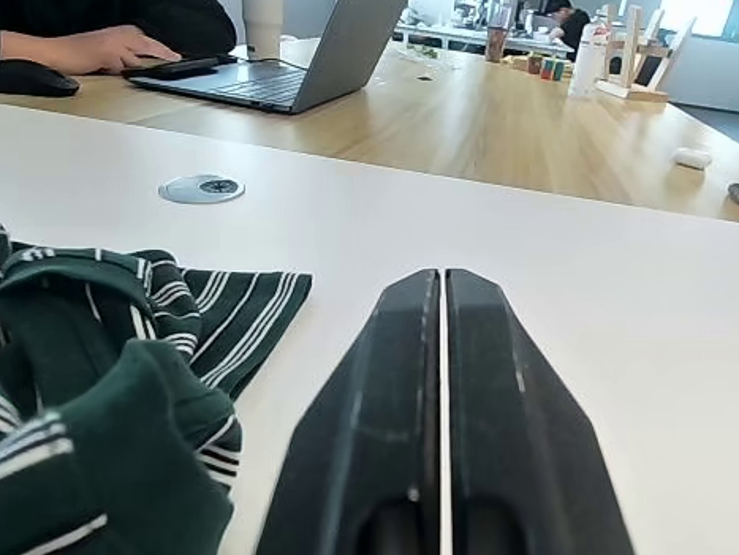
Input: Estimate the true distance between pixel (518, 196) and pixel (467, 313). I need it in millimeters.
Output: Approx. 385 mm
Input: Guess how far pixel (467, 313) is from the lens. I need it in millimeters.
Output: Approx. 75 mm
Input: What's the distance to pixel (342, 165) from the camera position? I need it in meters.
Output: Approx. 0.469 m
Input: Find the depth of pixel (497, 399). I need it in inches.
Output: Approx. 2.4 in
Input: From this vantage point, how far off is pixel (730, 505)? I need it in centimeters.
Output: Approx. 16.9 cm
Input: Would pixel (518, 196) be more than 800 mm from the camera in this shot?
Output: No
